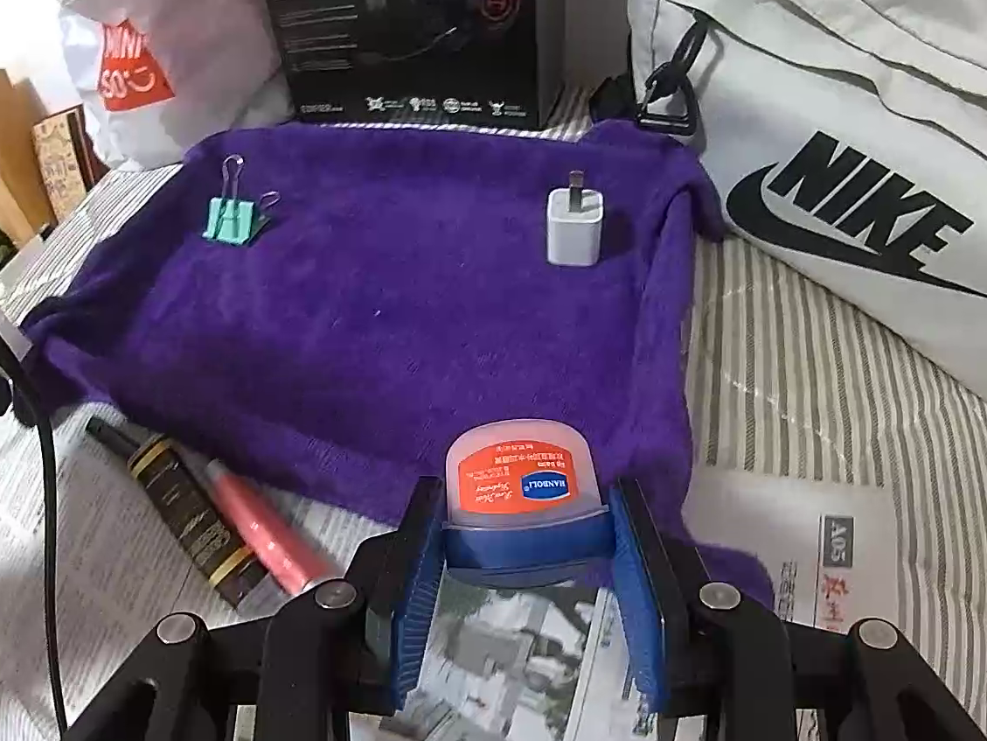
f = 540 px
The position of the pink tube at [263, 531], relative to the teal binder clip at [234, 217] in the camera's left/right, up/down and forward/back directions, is 0.083 m right, 0.151 m down and 0.113 m back.
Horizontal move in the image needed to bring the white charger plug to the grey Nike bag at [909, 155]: right.
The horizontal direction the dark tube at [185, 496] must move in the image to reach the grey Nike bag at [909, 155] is right.
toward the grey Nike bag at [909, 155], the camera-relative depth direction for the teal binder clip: closer
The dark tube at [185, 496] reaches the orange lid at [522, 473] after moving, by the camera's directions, 0.131 m right, 0.029 m up and 0.062 m back.
